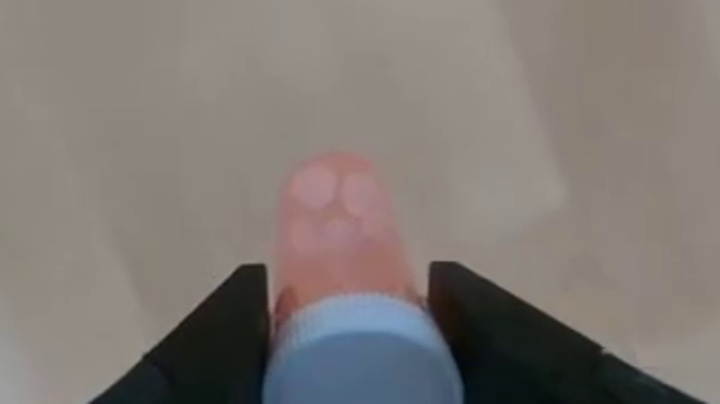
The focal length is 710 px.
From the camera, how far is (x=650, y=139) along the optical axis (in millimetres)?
212

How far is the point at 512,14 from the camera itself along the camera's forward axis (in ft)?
0.678

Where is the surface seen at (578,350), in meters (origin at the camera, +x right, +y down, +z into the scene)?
(0.023, 0.016, 0.078)

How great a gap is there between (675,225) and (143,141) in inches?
6.43

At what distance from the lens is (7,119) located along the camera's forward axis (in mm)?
222

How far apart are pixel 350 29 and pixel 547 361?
0.153 metres

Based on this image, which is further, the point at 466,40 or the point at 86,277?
the point at 86,277

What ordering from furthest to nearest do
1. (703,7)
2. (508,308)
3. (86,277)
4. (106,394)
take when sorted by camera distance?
(86,277)
(703,7)
(508,308)
(106,394)

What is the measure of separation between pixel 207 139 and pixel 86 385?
98mm

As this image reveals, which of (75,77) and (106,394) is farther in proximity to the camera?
(75,77)

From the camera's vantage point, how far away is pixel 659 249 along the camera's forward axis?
0.218 metres

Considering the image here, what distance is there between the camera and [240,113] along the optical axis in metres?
0.217

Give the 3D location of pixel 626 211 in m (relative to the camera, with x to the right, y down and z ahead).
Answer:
(0.078, 0.003, 0.217)

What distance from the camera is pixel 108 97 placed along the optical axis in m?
0.218

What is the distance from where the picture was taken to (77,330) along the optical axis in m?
0.236

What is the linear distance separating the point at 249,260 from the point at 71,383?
80 mm

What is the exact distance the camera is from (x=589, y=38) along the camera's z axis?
0.679ft
